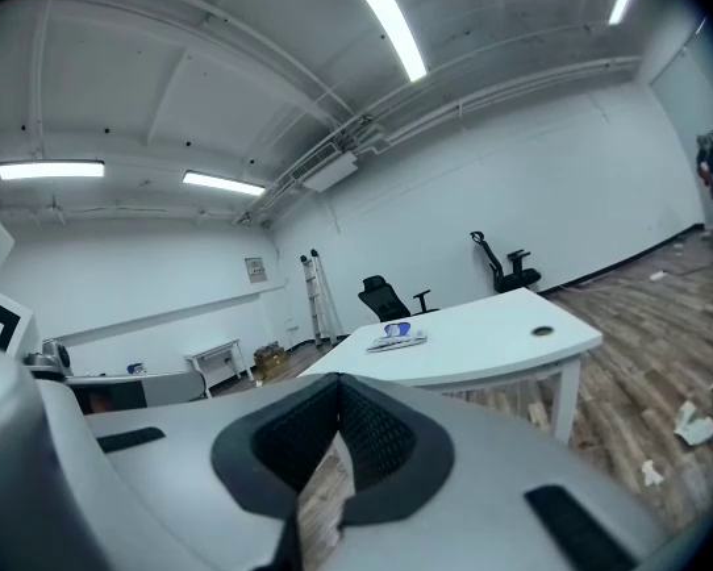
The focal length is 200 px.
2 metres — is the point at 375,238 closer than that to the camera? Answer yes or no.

no

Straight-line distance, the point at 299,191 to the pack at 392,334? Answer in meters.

approx. 3.8 metres

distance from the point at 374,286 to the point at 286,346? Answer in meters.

approx. 2.7 metres

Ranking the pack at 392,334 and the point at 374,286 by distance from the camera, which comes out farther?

the point at 374,286

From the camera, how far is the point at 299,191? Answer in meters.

approx. 3.7 metres

